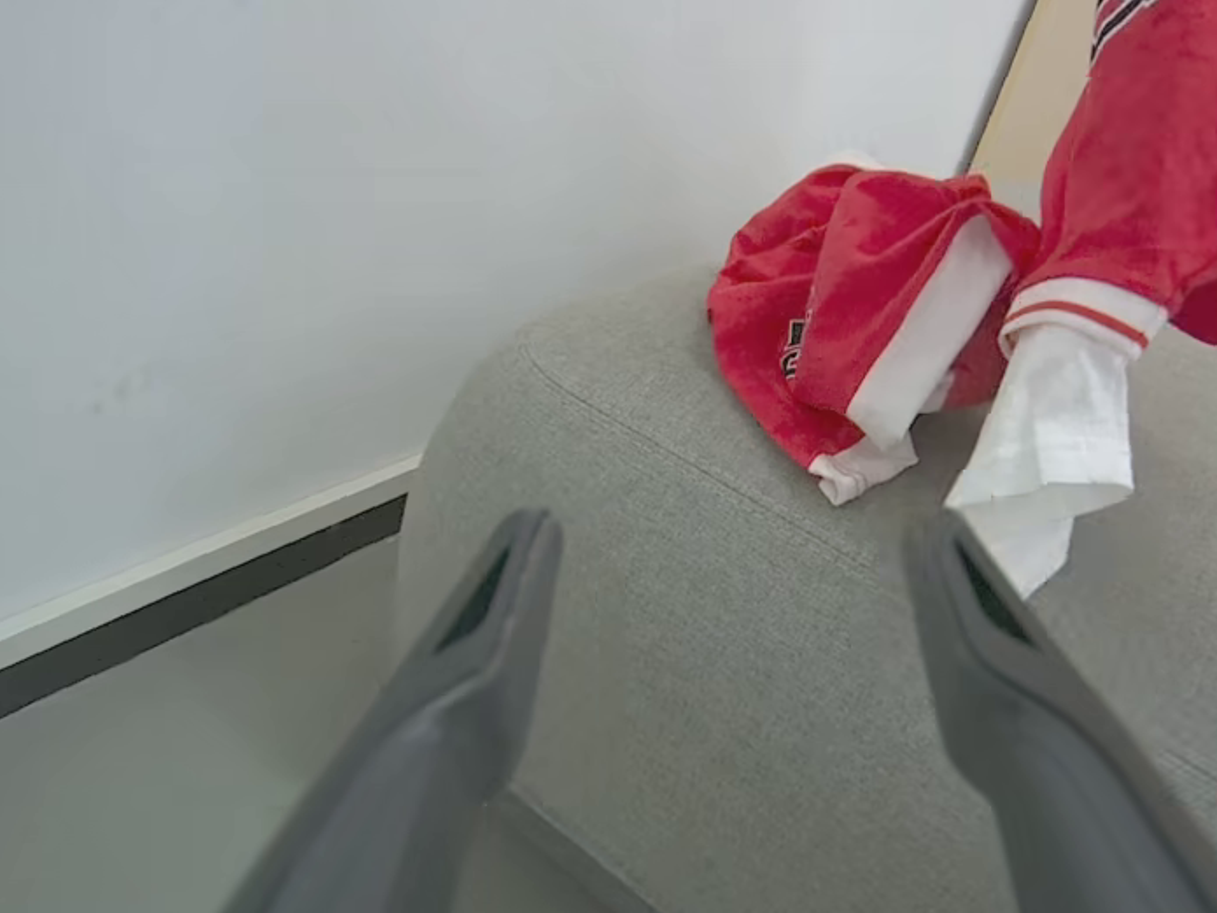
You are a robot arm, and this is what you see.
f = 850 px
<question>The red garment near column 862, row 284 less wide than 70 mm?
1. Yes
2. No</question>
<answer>2. No</answer>
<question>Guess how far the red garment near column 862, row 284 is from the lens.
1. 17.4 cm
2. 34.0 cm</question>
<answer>2. 34.0 cm</answer>
